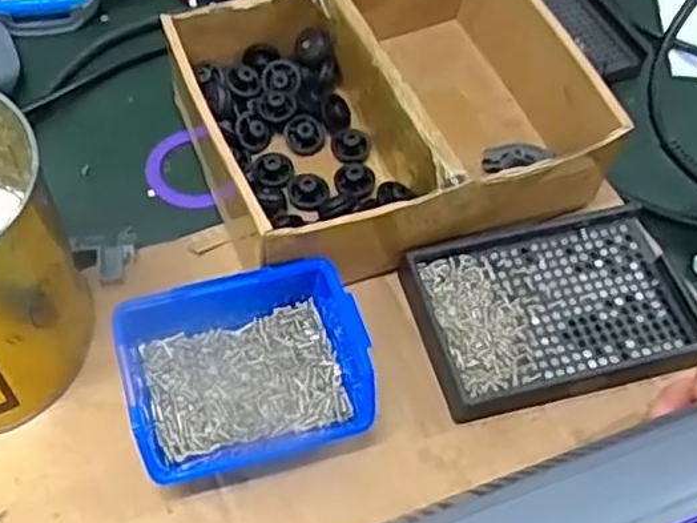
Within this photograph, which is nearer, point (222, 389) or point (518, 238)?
point (222, 389)

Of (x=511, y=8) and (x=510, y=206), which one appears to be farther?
(x=511, y=8)

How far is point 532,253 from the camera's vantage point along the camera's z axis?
1.458 ft

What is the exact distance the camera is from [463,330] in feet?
1.354

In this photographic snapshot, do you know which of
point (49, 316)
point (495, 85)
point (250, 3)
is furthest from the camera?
point (495, 85)

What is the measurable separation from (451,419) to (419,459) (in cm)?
2.6

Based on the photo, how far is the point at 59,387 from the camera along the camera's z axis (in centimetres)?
38.8

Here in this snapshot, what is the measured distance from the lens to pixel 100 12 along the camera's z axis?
0.543 metres

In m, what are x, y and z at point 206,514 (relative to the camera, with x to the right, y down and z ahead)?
(-0.065, 0.116, 0.367)

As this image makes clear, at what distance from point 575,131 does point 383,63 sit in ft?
0.390

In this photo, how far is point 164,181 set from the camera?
0.472m

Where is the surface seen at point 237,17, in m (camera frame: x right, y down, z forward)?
(-0.065, -0.143, 0.464)

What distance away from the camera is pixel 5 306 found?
0.330 m

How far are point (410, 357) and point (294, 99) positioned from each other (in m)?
0.170

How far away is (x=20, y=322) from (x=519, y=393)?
23.4cm

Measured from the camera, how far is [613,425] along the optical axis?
1.329ft

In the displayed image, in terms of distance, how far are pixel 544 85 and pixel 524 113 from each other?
0.026m

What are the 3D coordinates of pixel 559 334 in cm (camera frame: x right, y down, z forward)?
(10.6, 3.7, 42.2)

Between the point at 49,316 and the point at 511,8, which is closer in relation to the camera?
the point at 49,316

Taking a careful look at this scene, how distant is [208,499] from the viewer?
1.219ft

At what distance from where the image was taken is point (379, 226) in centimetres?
45.1

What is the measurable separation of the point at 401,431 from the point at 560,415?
0.081 m

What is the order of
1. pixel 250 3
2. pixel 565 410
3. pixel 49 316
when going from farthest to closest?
1. pixel 250 3
2. pixel 565 410
3. pixel 49 316
